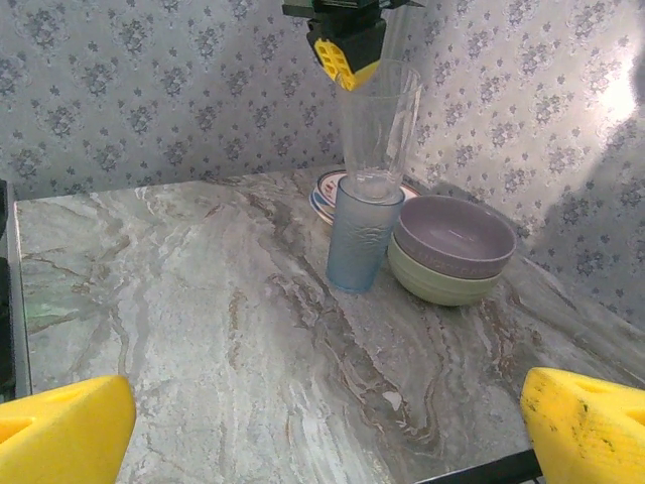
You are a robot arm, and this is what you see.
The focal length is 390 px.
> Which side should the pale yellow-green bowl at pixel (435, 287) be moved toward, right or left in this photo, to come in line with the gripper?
left
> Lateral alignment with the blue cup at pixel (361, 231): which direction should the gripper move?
right
